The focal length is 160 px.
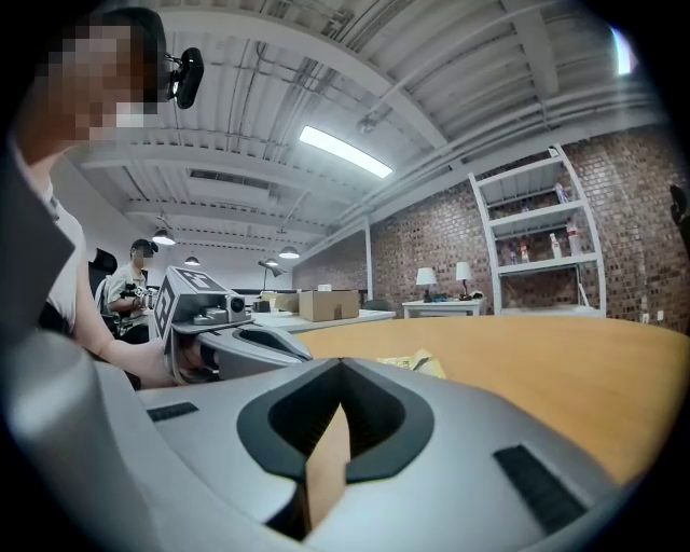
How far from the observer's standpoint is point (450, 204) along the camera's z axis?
1.928 meters

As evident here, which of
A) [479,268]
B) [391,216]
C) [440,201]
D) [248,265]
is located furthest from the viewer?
[248,265]

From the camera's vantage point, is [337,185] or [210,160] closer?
[210,160]

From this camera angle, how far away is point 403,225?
2.582 meters

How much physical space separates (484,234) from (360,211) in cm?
224.2

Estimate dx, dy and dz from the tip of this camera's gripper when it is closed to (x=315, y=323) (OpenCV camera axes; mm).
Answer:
(-87, 124, 539)

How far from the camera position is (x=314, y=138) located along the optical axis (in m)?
1.278

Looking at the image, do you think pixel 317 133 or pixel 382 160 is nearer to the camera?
pixel 317 133

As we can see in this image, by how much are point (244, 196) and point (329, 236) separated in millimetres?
2372

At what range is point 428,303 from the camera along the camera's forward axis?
146.9 cm

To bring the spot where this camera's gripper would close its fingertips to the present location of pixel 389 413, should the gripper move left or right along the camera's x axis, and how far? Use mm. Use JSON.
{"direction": "right", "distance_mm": 28}

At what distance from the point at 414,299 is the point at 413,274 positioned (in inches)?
15.07

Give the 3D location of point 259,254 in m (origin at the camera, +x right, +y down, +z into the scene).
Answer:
(-2.696, -0.866, 5.220)

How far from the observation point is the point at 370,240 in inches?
125.95

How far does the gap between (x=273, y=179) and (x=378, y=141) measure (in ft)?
5.491

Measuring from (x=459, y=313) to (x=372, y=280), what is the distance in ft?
6.235

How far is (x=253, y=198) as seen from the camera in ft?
8.638

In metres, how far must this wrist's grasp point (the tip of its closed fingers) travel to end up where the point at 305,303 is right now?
0.639

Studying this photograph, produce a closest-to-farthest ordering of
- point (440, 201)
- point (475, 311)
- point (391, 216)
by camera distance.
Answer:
point (475, 311) → point (440, 201) → point (391, 216)

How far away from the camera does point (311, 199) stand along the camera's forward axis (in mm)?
3290

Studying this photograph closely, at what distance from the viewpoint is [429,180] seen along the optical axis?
7.117ft

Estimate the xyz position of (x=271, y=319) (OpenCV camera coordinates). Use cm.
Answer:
(-32.4, 18.9, 74.3)

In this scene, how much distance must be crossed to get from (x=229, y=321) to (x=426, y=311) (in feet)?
5.646

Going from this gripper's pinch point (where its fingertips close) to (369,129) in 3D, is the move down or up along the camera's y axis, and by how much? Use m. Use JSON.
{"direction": "up", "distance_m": 1.531}

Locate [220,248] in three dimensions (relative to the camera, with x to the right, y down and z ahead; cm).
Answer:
(-382.8, -103.7, 459.4)

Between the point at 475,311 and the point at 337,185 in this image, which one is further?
the point at 337,185

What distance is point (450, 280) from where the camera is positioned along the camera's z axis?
193.1cm
